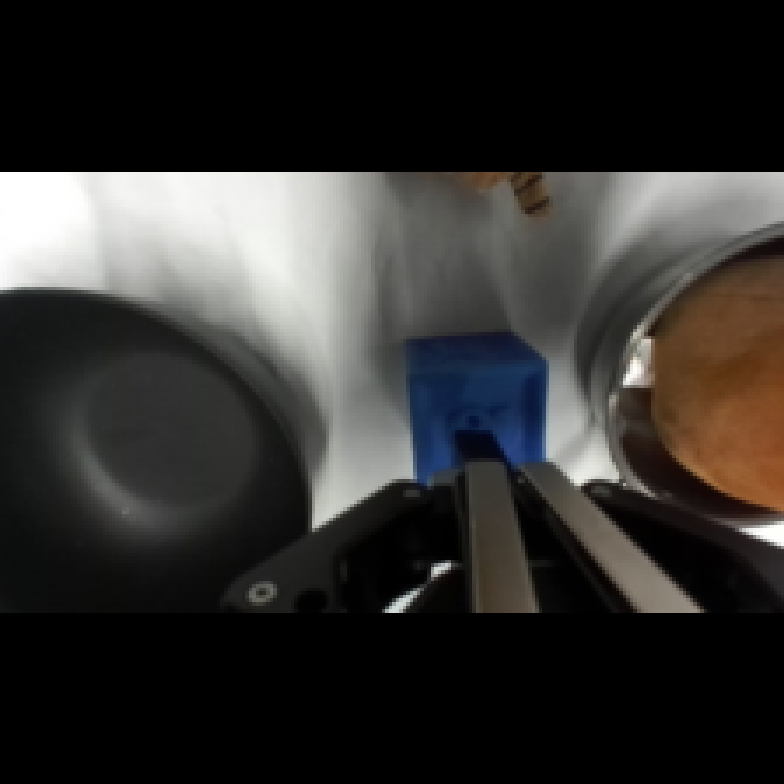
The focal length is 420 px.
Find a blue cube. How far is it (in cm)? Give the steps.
Location: (495, 386)
Edge pixels: (410, 411), (542, 400)
Size in pixels = √((542 - 410)² + (411 - 400)²) = 132 px
True size ≈ 5.4 cm
Depth = focal length × true size / size in pixels = 420 × 5.4 / 132 = 17.2 cm
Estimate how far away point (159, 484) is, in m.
0.241
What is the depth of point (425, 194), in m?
0.190
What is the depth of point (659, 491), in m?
0.195
